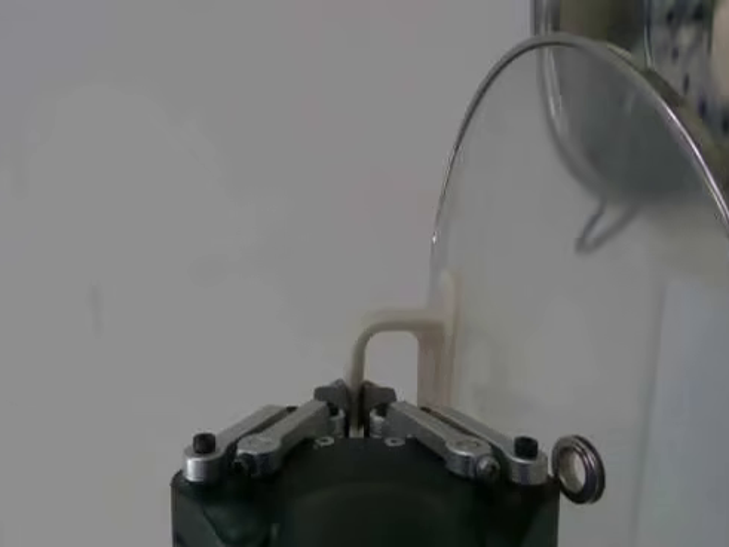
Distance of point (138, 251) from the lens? Judging by eye, point (138, 251) is 486 millimetres from the camera.
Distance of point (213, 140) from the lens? Judging by eye, point (213, 140) is 472 millimetres from the camera.
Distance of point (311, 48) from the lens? Judging by eye, point (311, 48) is 465 millimetres from the camera.
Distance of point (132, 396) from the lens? Judging by eye, point (132, 396) is 514 millimetres from the camera.
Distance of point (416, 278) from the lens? Judging by eye, point (416, 278) is 521 millimetres from the camera.
